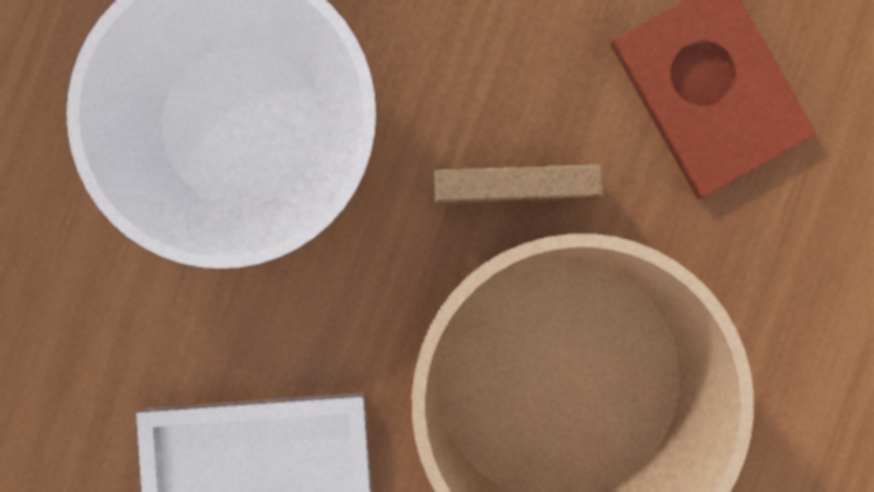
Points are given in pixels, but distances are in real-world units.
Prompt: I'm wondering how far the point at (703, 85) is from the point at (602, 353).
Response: 10.0 centimetres

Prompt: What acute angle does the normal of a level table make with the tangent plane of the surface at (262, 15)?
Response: 29°

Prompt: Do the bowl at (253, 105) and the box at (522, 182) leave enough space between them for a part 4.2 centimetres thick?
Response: no

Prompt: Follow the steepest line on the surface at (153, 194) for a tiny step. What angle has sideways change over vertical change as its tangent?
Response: 29°

